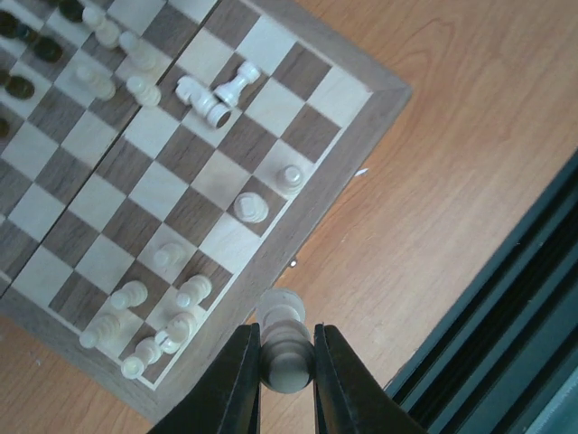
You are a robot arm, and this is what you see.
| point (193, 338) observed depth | 236 millimeters |
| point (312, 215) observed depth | 237 millimeters |
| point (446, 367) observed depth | 276 millimeters |
